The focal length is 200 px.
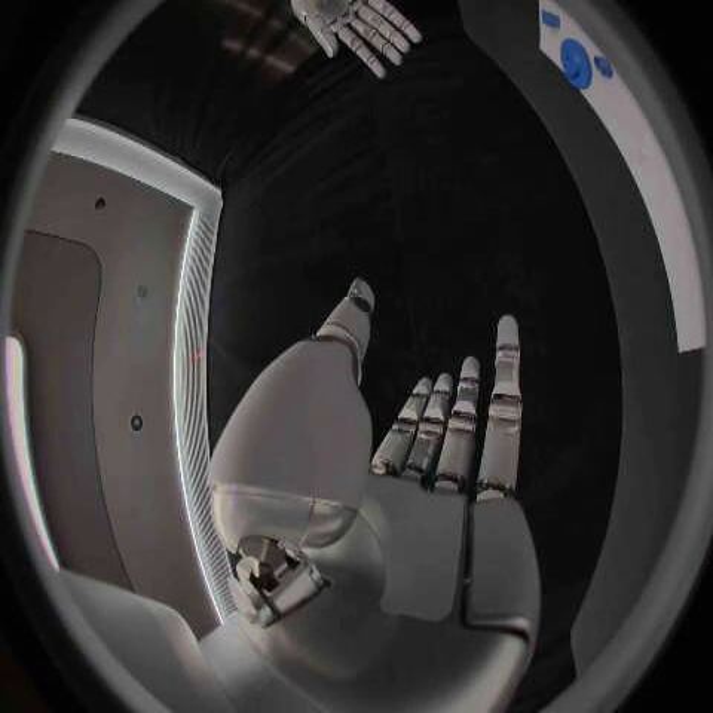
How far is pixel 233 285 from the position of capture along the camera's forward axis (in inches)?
35.82

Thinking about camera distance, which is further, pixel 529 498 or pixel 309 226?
pixel 309 226

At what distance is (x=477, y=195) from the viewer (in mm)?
439

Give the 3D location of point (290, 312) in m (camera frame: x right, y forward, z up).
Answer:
(-0.260, 0.710, 0.137)

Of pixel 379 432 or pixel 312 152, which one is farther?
pixel 312 152

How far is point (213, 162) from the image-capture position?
89.6 centimetres

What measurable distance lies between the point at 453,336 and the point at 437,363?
0.224 feet

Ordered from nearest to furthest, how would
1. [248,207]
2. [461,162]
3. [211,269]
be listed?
[461,162], [248,207], [211,269]

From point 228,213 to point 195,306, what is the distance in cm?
52.5

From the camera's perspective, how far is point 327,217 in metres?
0.65

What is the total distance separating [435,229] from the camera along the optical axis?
49.5 cm

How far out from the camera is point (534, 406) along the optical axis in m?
0.38

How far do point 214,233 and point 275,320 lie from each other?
90.9cm

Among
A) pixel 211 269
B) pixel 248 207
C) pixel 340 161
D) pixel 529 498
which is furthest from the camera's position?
pixel 211 269

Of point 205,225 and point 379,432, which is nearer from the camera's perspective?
point 379,432

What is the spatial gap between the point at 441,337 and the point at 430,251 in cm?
19.2

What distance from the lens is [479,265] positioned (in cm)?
44.7

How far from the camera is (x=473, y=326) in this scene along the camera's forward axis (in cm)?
45.6

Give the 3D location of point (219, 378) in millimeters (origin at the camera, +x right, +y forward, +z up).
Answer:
(-785, 959, -82)

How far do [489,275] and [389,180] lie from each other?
390 mm

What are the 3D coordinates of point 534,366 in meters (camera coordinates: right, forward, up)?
(0.418, 0.385, -0.013)

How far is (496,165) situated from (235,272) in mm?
1173

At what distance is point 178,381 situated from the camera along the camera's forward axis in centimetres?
90.9
